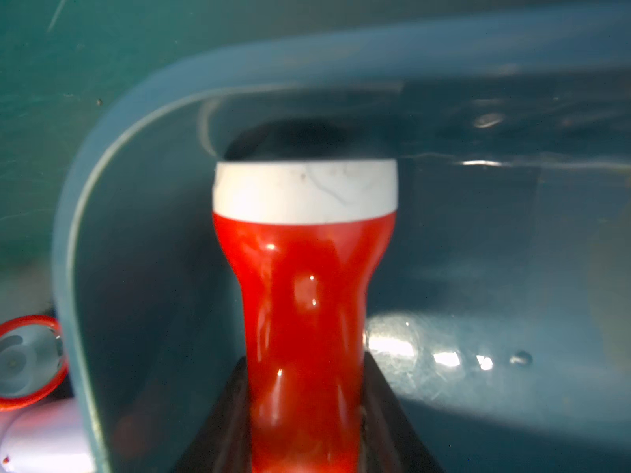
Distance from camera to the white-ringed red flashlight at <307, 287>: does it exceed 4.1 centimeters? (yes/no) Yes
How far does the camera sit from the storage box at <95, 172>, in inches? Estimated at 2.0 inches.
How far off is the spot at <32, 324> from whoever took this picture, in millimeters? I'd estimate 141 millimeters.
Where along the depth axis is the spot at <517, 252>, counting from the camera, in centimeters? Somewhere near 9.7 centimeters.
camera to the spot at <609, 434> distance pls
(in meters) About 0.106 meters from the camera.
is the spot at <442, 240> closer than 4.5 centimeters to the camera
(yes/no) No
